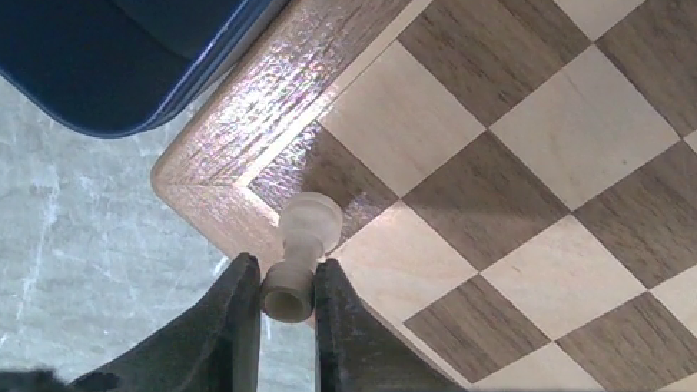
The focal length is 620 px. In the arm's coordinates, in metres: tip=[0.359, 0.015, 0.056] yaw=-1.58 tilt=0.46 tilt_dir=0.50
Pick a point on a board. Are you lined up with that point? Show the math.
Board: pixel (319, 9)
Where the gripper would land: (292, 264)
Error right in the picture ≈ 0.000 m
Error up in the picture ≈ 0.055 m
Picture right, in the arm's axes = (cos(yaw), sin(yaw)) = (cos(-1.58), sin(-1.58)) = (-0.009, -1.000)
Picture up, in the arm's axes = (-sin(yaw), cos(yaw)) = (1.000, -0.009)
Move = error right × picture right + error up × picture up = 0.000 × (-0.009, -1.000) + 0.055 × (1.000, -0.009) = (0.055, 0.000) m
Target = tip + move = (0.359, 0.015) + (0.055, 0.000) = (0.414, 0.015) m
Length of the move = √(0.055² + 0.000²) = 0.055 m
Lined up (within 0.02 m)? 0.055 ≥ 0.02, so no
